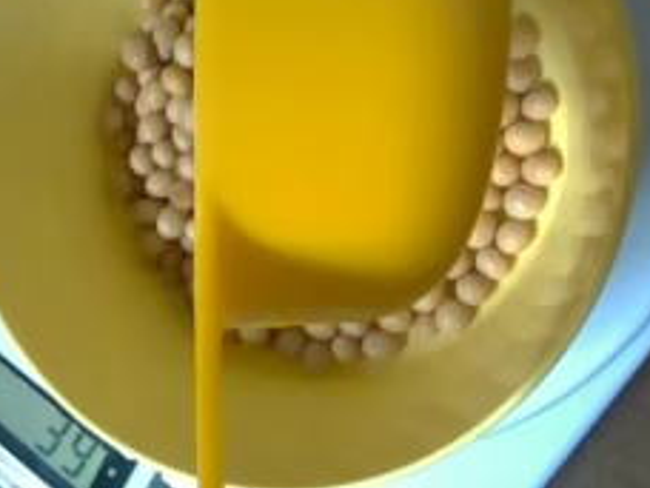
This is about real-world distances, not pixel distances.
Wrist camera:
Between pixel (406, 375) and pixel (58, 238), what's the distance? 2.9 inches
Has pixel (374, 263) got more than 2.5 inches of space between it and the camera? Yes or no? yes
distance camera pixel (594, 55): 5.8 inches
